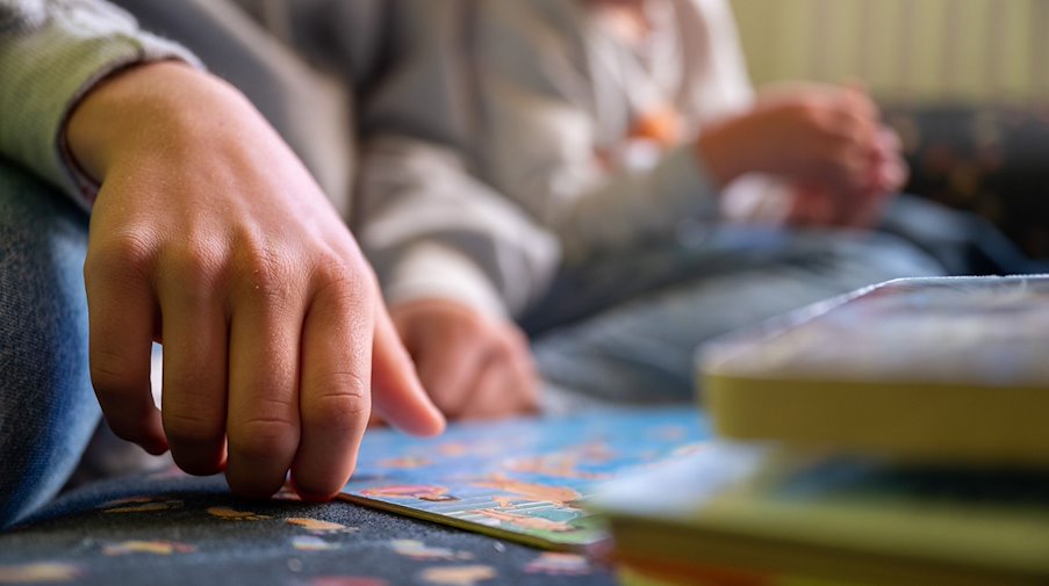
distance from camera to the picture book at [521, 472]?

approximately 61.1 centimetres

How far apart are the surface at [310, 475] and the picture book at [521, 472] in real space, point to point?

approximately 10.5 centimetres

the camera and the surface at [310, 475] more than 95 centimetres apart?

no

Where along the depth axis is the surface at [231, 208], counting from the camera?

approximately 54.6 centimetres

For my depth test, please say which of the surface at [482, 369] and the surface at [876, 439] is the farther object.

the surface at [482, 369]

